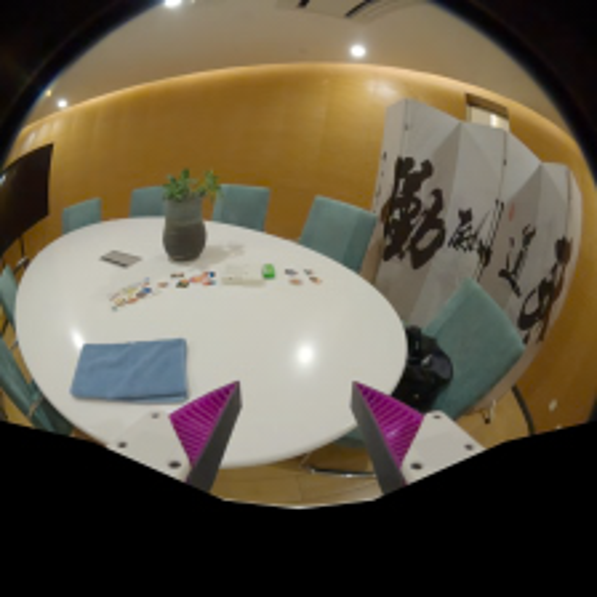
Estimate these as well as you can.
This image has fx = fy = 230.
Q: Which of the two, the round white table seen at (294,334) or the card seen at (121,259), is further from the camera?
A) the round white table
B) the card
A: B
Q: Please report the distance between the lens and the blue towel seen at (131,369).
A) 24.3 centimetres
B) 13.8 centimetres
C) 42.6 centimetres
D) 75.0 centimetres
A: C
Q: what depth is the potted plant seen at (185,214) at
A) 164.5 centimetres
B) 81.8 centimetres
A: B
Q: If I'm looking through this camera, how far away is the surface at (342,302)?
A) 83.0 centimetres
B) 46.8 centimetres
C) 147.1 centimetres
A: A
